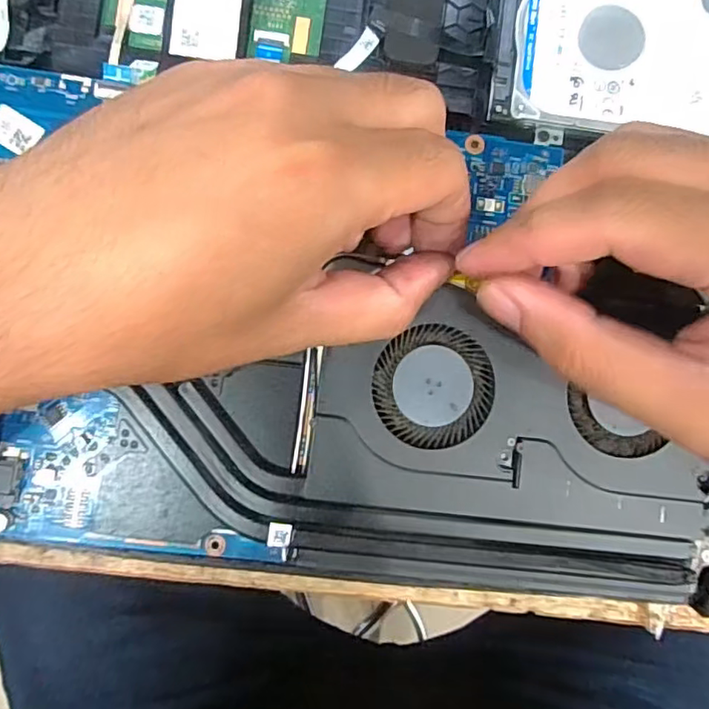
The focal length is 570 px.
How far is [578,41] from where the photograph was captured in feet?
0.629

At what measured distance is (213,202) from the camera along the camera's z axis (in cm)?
11.8

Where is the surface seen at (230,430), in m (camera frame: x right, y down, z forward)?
(-0.042, 0.025, 0.203)

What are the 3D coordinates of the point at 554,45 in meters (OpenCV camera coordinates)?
(0.073, -0.113, 0.193)

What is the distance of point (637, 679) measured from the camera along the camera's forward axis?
45.7 centimetres

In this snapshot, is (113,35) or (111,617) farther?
(111,617)

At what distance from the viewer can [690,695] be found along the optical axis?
0.459 meters

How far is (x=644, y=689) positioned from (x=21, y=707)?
0.460 m

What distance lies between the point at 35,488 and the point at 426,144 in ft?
0.568

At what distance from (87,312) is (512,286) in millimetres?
106

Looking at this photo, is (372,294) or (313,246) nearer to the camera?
(313,246)

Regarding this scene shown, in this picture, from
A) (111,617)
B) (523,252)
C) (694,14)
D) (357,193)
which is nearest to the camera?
(357,193)

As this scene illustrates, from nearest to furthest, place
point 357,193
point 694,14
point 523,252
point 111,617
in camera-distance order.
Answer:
point 357,193 → point 523,252 → point 694,14 → point 111,617

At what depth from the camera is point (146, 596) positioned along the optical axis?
17.91 inches

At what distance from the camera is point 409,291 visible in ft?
0.548

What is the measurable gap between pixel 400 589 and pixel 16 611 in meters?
0.363

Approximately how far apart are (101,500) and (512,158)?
7.35 inches

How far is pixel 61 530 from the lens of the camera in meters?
0.210

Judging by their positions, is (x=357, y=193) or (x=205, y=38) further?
(x=205, y=38)

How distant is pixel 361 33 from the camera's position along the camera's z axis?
19.9 centimetres

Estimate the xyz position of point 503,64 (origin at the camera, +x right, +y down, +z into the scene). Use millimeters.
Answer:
(55, -106, 194)

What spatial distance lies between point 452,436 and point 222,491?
0.080 m

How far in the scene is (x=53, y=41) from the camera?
0.656 ft
